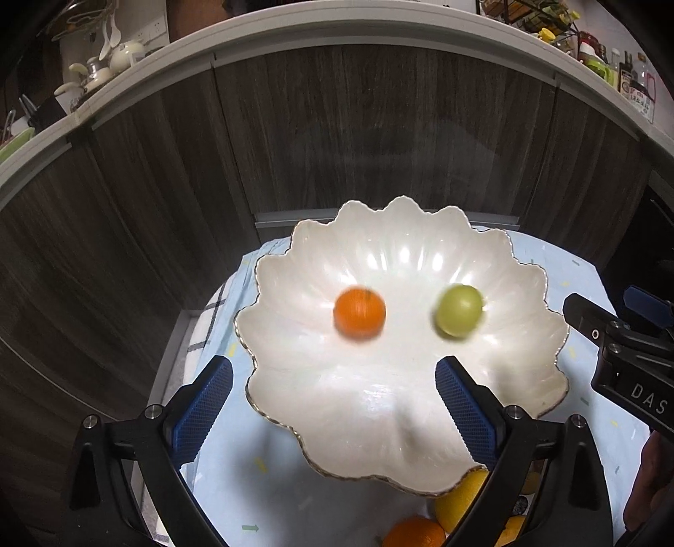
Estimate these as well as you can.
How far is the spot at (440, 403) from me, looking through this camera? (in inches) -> 7.5 in
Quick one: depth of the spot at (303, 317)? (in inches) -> 9.6 in
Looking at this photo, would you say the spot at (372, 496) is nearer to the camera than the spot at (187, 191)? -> yes
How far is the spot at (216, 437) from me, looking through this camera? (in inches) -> 7.1 in
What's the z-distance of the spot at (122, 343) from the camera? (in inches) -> 19.7 in
